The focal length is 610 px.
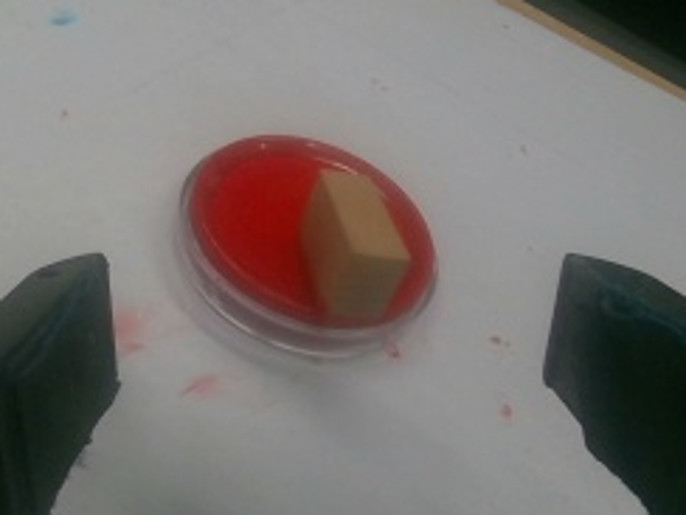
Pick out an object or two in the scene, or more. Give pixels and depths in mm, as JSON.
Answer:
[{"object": "tan block", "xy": [352, 243], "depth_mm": 144}]

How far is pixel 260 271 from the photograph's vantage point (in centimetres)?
16.1

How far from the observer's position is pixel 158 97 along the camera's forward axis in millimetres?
219

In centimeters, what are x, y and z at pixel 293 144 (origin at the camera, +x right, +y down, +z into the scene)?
(-1.7, -3.7, 20.3)

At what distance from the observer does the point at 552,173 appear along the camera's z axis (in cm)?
28.8

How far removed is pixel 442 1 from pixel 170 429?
1.092 feet

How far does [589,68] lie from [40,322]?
0.39 metres

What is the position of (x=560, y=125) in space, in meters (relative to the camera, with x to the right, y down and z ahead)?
(0.110, -0.067, 0.326)

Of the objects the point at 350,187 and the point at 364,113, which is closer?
the point at 350,187

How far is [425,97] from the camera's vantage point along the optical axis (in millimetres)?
294

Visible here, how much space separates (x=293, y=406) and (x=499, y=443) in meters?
0.06

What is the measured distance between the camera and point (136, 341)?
149 mm

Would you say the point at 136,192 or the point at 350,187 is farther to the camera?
the point at 136,192

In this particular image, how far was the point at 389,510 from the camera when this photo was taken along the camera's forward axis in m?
0.14

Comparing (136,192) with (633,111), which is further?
(633,111)

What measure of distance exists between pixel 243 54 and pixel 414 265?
133mm

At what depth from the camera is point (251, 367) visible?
0.16 meters

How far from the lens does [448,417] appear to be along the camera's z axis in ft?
0.56
